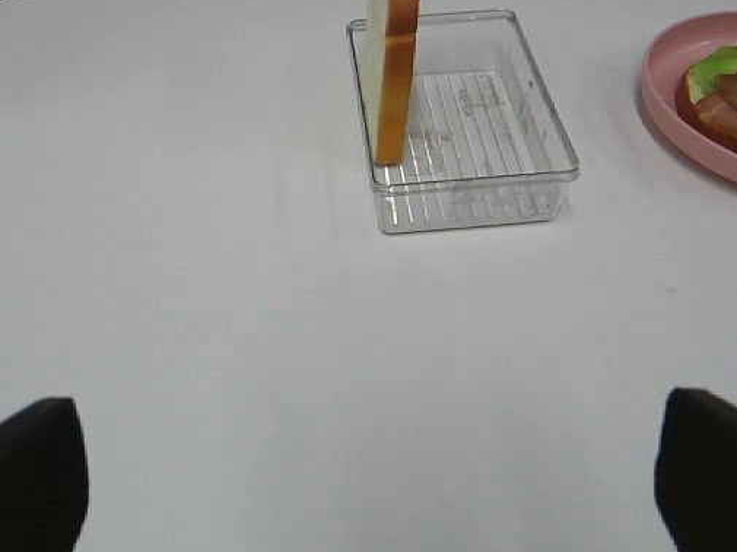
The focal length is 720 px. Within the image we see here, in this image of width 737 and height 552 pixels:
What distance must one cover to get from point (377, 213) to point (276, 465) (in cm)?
18.1

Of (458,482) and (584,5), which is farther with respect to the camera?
(584,5)

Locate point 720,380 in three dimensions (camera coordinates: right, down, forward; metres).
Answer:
(0.201, 0.059, 0.416)

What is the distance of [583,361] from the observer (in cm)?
42.4

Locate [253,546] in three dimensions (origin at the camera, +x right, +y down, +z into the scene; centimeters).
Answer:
(-5.6, 13.2, 35.8)

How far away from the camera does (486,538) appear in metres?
0.360

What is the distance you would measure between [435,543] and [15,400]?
0.243 meters

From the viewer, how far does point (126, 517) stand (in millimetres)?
367

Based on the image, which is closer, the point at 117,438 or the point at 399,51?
the point at 117,438

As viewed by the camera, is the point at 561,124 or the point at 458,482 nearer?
the point at 458,482

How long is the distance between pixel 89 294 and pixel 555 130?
12.66 inches

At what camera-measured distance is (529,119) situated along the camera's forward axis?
21.11 inches

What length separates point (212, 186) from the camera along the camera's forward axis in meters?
0.516

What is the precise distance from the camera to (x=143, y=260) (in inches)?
18.58

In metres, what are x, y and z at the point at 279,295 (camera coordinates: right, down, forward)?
(-0.056, 0.012, 0.454)

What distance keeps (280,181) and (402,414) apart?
0.202 metres

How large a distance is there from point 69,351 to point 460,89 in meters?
0.356

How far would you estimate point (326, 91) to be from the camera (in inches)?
23.00

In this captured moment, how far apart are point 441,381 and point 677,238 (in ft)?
0.652

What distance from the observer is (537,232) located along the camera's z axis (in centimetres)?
48.7

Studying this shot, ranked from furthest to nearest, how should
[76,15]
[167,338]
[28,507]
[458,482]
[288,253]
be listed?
[76,15] > [288,253] > [167,338] > [458,482] > [28,507]

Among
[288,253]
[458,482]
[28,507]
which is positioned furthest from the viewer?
[288,253]

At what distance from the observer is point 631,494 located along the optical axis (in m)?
0.374
